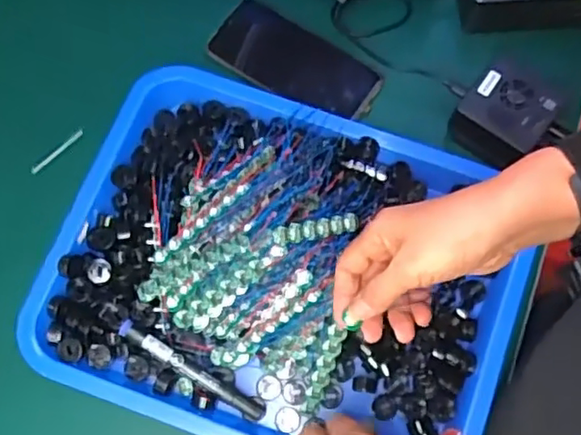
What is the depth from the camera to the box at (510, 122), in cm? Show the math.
Edge pixels: (468, 89), (548, 144)
Real size parallel to the image plane ≈ 8.8 cm
Size in the image = √((548 - 468)² + (144 - 89)²) = 97 px
Focal length ≈ 630 px
Depth = focal length × real size / size in the image = 630 × 8.8 / 97 = 57.2 cm
